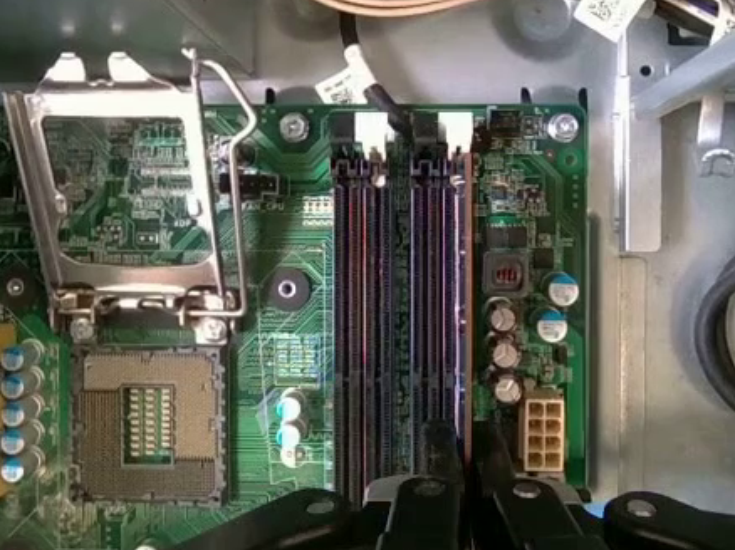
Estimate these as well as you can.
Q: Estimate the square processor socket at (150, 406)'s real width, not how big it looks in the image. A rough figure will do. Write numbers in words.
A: Four centimetres.
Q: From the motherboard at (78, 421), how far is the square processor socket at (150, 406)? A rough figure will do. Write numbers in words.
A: Two centimetres.
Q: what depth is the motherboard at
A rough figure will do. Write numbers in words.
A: Eighteen centimetres.
